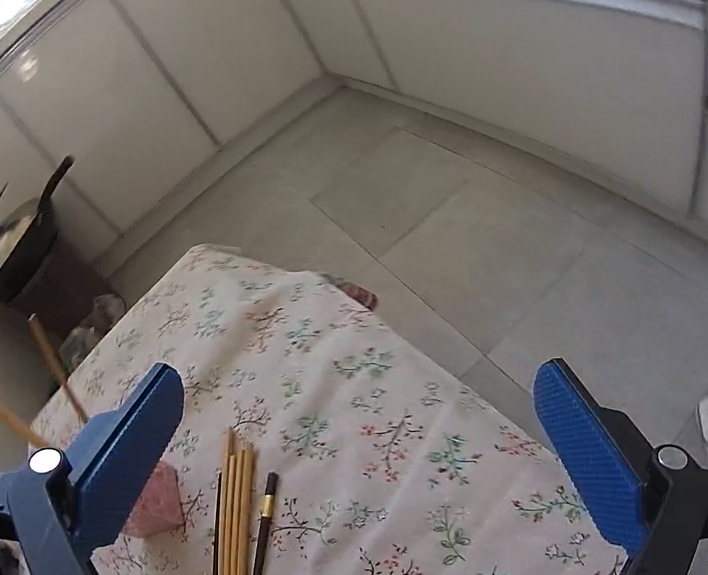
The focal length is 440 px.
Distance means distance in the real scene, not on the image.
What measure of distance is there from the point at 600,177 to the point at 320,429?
60.7 centimetres

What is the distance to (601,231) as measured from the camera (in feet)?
2.08

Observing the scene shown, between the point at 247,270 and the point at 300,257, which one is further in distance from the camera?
the point at 300,257

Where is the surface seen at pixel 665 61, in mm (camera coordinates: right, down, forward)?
(352, -244, 348)

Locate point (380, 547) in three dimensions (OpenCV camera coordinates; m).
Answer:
(0.019, 0.192, 0.281)

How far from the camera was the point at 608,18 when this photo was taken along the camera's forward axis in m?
0.37

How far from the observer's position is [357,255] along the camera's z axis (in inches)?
33.29

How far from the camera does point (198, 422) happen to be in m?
0.42

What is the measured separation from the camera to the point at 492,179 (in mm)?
810

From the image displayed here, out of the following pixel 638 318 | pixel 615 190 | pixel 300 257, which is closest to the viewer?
pixel 638 318

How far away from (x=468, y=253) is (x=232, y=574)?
607 millimetres

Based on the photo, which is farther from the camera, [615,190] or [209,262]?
[615,190]

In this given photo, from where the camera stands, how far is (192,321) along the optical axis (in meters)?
0.51

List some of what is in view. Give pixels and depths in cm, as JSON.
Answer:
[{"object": "loose chopsticks", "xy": [233, 551], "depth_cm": 31.4}, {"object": "holder", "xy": [157, 507], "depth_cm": 33.8}]

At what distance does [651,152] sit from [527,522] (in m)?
0.49

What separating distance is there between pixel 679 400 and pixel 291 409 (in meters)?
0.48

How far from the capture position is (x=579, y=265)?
0.62 metres

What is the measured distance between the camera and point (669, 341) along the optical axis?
1.595 feet
